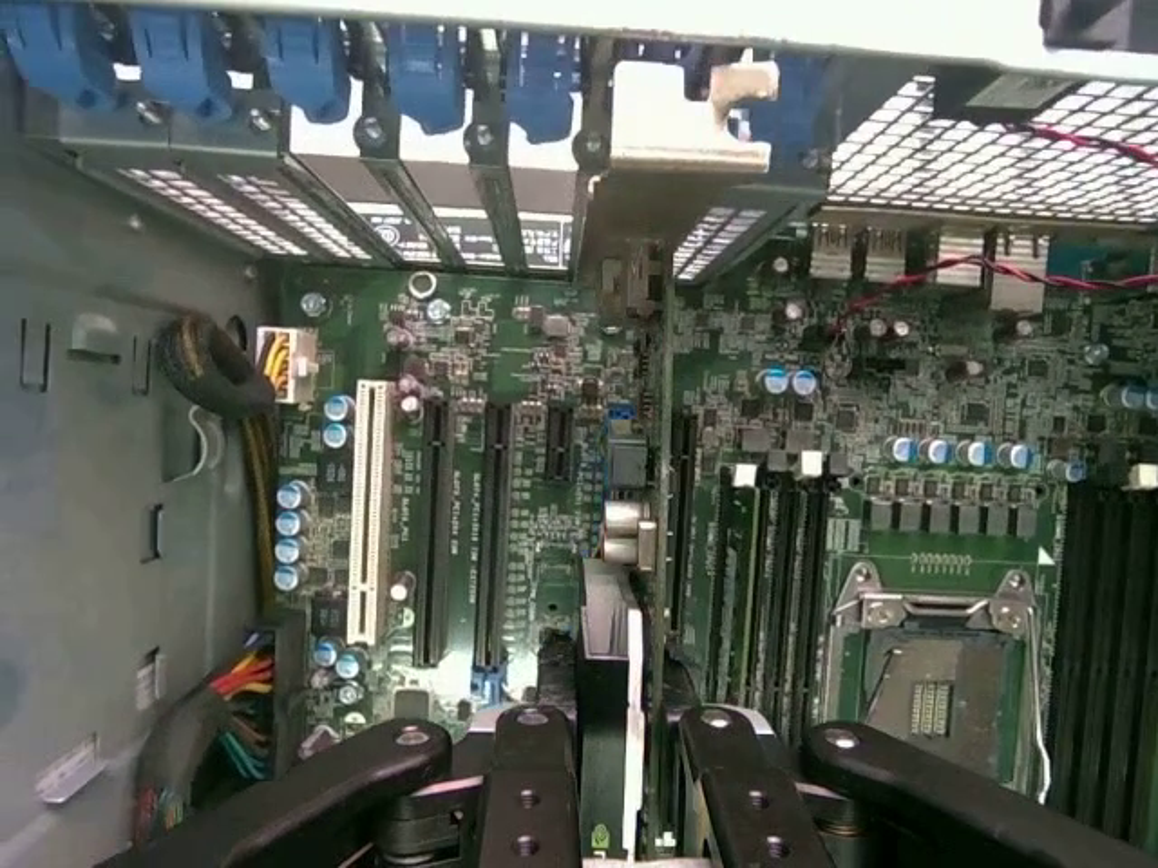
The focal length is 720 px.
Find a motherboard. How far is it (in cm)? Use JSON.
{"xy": [838, 498], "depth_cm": 24.7}
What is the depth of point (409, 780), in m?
0.091
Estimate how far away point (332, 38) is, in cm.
11.7
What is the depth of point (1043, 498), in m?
0.250
